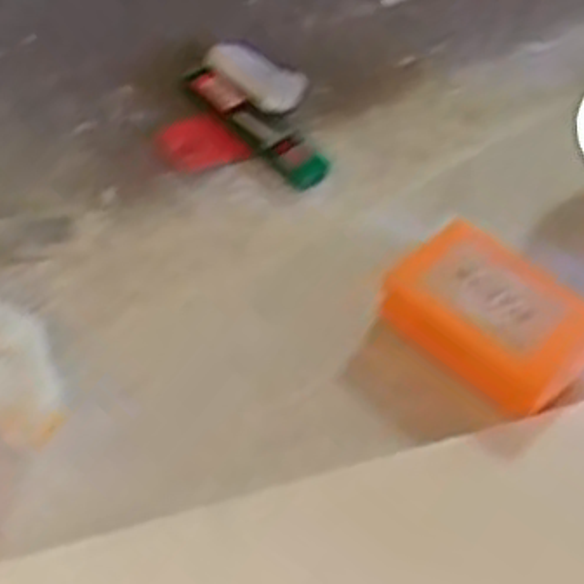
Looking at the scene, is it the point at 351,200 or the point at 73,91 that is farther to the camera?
the point at 73,91

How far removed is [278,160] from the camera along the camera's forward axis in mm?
643

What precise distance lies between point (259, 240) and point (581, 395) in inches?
7.49

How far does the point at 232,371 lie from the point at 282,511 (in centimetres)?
9.0

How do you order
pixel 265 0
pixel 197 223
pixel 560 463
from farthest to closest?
1. pixel 265 0
2. pixel 197 223
3. pixel 560 463

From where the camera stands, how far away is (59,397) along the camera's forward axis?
504 mm

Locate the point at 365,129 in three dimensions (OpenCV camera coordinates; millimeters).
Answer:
(45, -98, 664)

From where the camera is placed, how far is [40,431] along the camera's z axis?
48.8cm

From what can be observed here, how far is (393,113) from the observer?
2.213ft

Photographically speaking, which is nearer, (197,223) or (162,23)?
(197,223)

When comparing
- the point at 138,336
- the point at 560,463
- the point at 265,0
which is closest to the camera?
the point at 560,463

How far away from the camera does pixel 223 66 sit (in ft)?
2.244

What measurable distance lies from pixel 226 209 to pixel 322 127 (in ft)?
0.288

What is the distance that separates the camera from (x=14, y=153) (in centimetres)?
65.6

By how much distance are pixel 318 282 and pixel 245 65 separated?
17.5cm

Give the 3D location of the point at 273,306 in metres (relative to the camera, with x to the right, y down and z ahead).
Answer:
(-0.010, 0.007, 0.573)

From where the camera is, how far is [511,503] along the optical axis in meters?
0.480

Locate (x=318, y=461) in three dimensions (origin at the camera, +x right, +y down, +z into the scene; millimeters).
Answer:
(12, 78, 516)

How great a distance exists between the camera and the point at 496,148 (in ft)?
2.094

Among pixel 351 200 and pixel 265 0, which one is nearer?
pixel 351 200

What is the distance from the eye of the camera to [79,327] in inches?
21.73

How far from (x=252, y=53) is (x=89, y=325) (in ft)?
0.747

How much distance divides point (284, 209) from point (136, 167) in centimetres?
9.5
